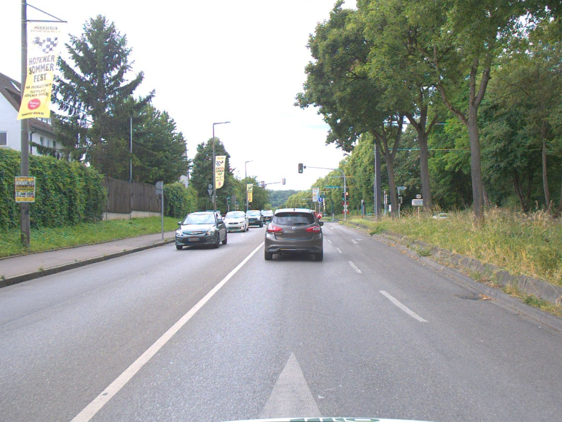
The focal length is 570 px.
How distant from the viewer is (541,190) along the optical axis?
4550 centimetres

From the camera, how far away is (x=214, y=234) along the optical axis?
24103 mm

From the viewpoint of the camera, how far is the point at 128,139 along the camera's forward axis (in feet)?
143

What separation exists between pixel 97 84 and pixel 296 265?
3208 cm

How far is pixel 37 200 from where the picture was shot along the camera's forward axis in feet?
79.1

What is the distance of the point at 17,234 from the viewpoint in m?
19.4

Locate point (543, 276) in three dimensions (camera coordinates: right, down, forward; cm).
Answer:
(442, 106, 937)

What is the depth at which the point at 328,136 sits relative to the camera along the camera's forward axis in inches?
1420

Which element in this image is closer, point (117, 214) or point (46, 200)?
point (46, 200)

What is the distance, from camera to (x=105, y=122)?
44409 mm

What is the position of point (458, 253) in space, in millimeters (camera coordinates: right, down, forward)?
(4769, 1069, 15014)

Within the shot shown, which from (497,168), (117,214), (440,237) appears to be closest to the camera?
(440,237)

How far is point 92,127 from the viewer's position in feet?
141

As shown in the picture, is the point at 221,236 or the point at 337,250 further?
the point at 221,236

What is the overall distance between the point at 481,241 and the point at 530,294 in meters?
5.49

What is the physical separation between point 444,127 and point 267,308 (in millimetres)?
56292

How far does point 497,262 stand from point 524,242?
663mm

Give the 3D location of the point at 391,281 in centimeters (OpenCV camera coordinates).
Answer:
(238, 145, 1212)

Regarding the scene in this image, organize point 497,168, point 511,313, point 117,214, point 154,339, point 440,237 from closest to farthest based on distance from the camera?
point 154,339, point 511,313, point 440,237, point 117,214, point 497,168

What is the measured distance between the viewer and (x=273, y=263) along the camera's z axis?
15.9 metres

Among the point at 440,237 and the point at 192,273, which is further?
the point at 440,237

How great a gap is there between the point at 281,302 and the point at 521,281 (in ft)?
13.6

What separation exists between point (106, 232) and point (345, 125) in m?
13.7
